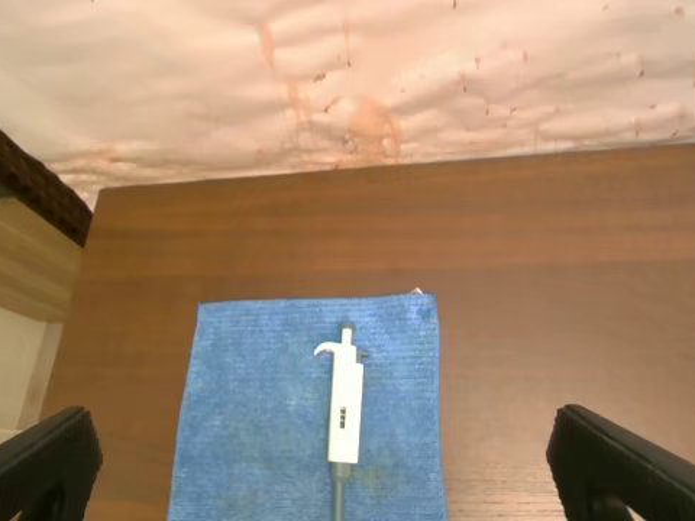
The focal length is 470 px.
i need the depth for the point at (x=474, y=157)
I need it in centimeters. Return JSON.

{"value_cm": 62.1}

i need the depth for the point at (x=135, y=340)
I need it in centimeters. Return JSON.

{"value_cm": 57.8}

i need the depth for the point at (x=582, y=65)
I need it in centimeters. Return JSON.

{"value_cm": 49.2}

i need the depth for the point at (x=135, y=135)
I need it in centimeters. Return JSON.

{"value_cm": 58.3}

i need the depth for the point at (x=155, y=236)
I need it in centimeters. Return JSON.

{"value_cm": 64.1}

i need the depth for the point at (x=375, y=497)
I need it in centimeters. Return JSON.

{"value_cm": 47.2}

